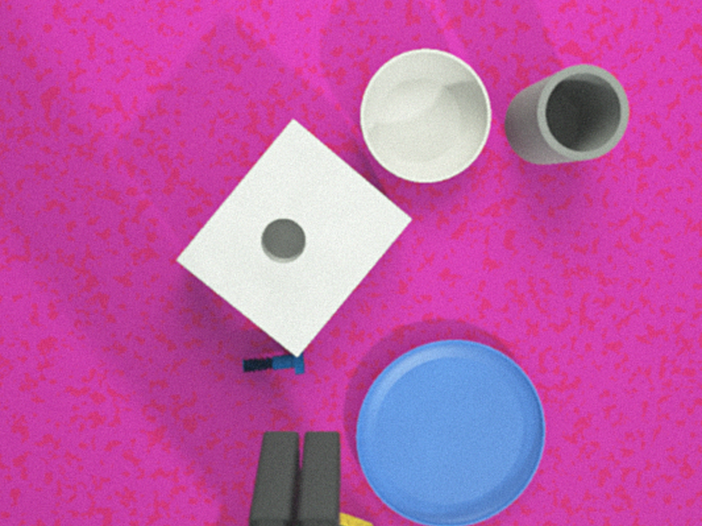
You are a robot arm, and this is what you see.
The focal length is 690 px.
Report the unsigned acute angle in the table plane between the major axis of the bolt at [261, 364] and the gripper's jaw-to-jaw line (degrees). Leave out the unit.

5

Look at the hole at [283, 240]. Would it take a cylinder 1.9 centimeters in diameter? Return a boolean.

true

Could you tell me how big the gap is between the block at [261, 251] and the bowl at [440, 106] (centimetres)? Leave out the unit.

1.6

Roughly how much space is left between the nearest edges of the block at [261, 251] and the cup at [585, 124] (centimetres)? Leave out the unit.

9.0

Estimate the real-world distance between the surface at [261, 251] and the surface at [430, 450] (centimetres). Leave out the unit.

18.9

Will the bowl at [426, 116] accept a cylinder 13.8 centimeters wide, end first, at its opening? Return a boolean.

false

